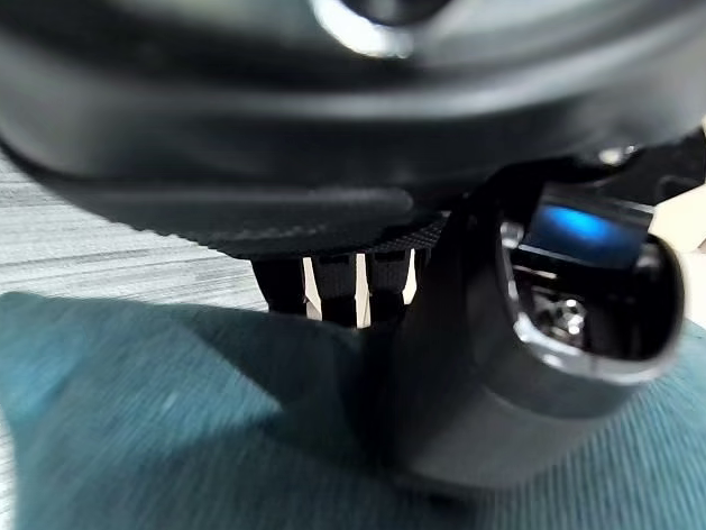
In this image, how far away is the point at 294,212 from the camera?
69 mm

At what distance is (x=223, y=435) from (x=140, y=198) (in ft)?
0.211

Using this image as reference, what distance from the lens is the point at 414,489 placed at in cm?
8.0

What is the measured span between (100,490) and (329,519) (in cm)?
5.7

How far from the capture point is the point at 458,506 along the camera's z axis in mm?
70

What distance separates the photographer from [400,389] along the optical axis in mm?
83

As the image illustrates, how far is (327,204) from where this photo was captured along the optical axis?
0.216 feet

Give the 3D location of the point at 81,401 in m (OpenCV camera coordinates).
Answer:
(-0.077, 0.039, 0.099)

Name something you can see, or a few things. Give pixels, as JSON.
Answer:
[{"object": "cushion", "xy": [162, 447]}]

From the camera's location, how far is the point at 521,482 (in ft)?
0.235

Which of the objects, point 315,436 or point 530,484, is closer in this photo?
point 530,484

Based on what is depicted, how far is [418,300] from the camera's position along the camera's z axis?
0.269ft

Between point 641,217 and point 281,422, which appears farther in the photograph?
point 281,422

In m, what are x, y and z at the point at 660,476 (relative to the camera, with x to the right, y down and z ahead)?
(0.071, 0.049, 0.073)

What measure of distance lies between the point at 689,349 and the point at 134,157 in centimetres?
15.1

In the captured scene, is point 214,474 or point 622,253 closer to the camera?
point 622,253

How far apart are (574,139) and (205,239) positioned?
81 millimetres

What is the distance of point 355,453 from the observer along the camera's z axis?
8.8 centimetres
